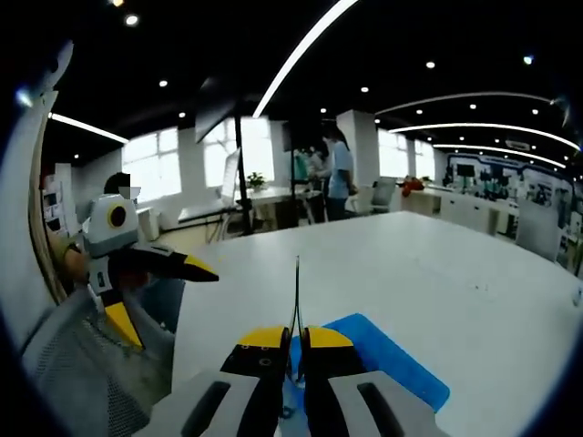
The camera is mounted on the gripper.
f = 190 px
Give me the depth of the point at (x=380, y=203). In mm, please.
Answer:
approx. 2057 mm
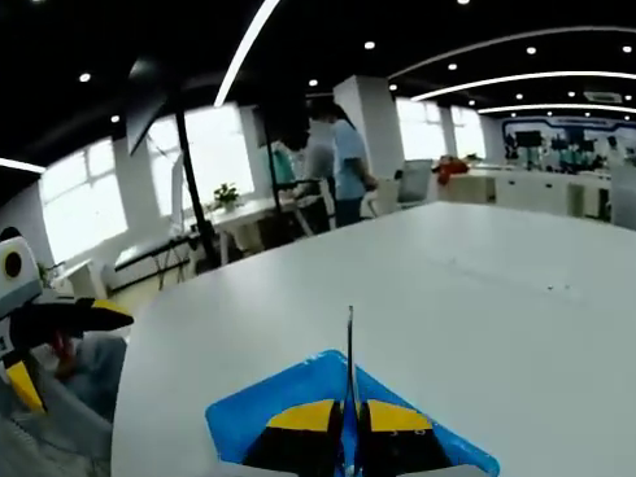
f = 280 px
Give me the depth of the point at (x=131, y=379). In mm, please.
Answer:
approx. 286 mm
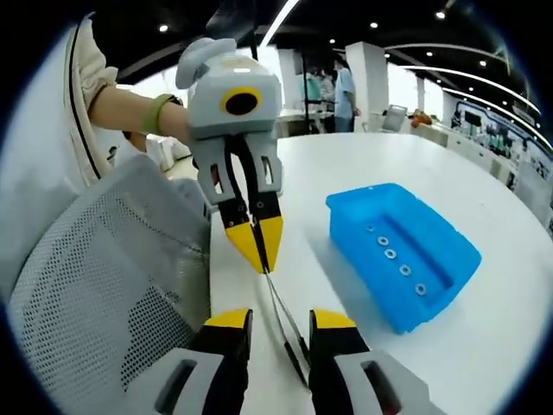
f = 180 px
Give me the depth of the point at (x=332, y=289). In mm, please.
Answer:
approx. 169 mm
